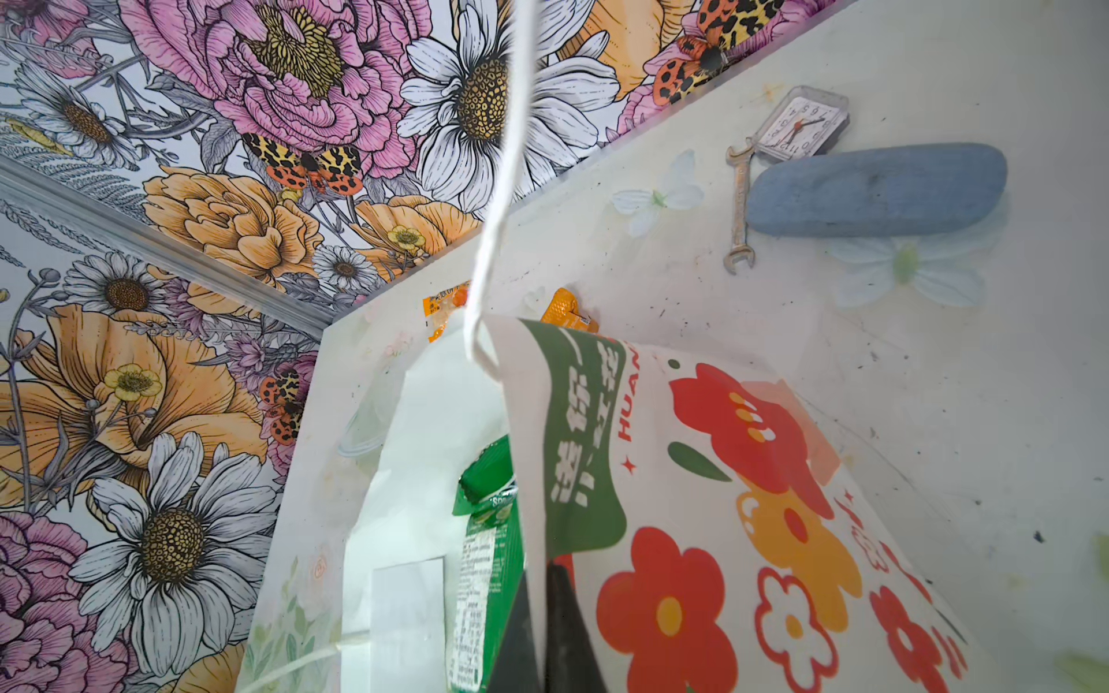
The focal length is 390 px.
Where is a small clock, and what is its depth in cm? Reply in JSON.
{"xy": [810, 119], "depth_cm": 35.4}
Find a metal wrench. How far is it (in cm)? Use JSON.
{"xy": [737, 157], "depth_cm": 41.0}
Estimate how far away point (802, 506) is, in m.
0.156
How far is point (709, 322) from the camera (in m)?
0.371
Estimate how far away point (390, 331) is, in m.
0.710
